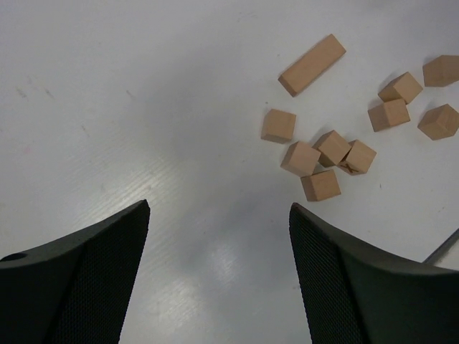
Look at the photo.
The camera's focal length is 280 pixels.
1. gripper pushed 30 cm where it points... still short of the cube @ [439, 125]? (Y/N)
N
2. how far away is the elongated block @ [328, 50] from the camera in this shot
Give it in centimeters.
34.1
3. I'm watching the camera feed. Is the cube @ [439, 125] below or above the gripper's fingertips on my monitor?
above
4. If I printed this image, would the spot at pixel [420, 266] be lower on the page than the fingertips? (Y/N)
Y
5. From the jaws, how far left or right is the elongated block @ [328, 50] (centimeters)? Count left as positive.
-12.5
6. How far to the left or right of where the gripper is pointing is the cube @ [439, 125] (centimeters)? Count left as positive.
-26.1
